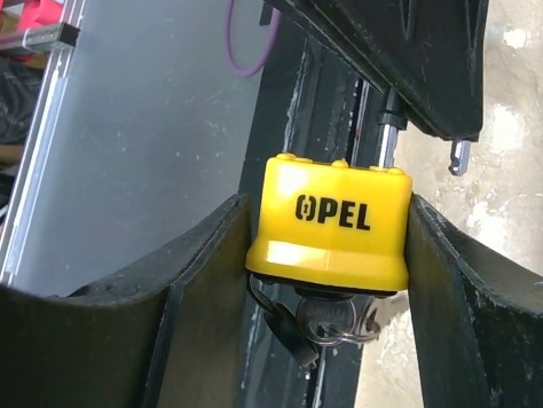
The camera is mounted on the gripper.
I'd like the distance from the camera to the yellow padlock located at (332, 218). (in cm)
Estimated at 12.8 cm.
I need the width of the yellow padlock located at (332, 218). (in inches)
I'd put it at 1.7 in.
